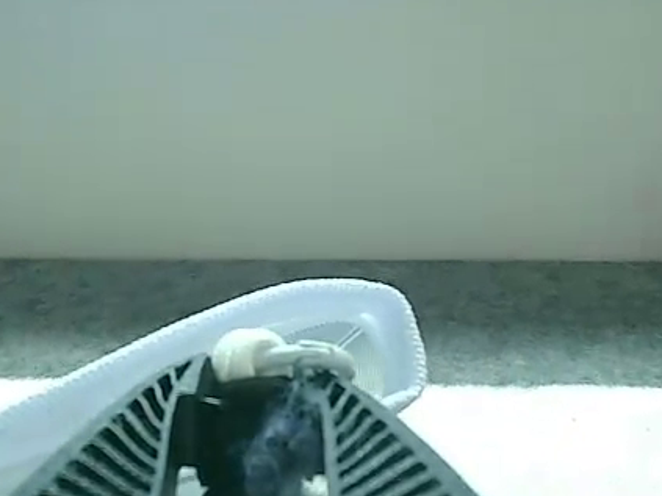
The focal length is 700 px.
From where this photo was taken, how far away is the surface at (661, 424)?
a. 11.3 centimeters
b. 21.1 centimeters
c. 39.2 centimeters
c. 39.2 centimeters
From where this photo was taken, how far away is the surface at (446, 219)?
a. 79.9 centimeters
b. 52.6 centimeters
b. 52.6 centimeters
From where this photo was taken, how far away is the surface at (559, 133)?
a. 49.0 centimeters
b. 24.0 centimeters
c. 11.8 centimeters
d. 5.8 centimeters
a. 49.0 centimeters
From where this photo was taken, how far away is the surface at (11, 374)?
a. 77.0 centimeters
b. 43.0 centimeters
b. 43.0 centimeters
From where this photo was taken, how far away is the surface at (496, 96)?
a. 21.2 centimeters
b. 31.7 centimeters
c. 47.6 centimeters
c. 47.6 centimeters
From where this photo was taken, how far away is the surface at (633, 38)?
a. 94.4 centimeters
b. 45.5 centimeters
b. 45.5 centimeters
